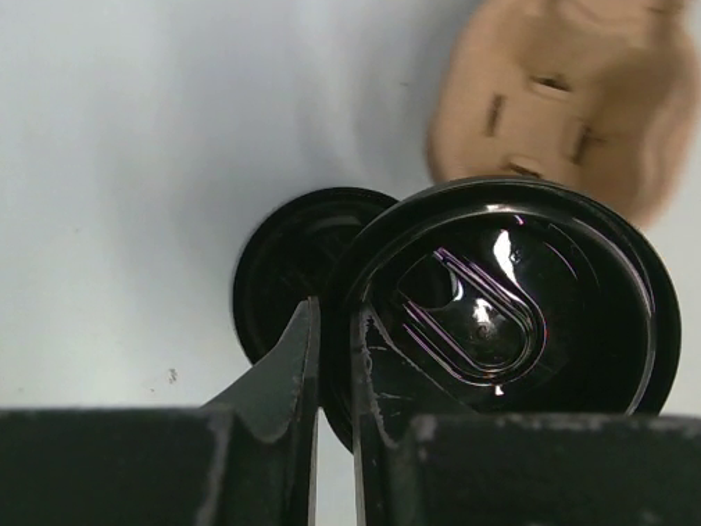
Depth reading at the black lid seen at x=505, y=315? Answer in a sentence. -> It's roughly 6.1 in from the lens.
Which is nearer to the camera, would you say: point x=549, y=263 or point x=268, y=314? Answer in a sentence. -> It looks like point x=549, y=263 is nearer.
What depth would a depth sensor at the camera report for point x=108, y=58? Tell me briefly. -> 11.0 in.
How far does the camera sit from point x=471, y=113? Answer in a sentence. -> Its depth is about 8.8 in.
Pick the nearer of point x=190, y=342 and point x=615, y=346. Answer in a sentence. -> The nearer one is point x=615, y=346.
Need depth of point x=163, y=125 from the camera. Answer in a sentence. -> The depth is 11.1 in.
